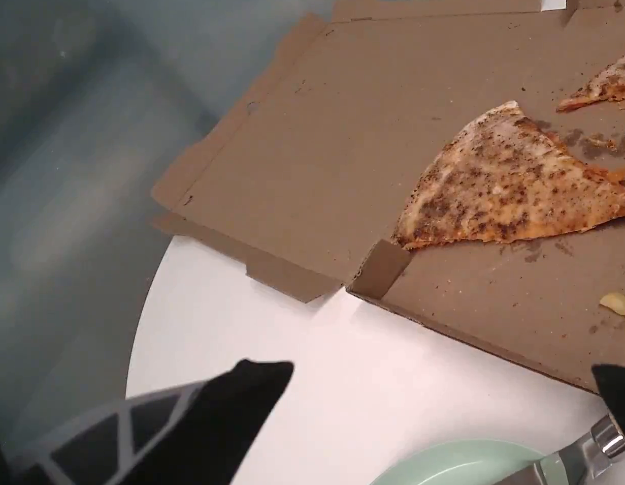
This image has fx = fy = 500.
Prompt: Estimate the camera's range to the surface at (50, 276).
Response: 789 mm.

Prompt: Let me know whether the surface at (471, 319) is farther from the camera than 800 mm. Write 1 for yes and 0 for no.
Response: 0

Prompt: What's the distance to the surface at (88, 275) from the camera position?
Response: The camera is 824 mm from the surface at (88, 275).

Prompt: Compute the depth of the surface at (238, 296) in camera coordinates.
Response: I'd estimate 536 mm.

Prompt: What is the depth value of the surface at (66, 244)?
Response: The depth is 793 mm.

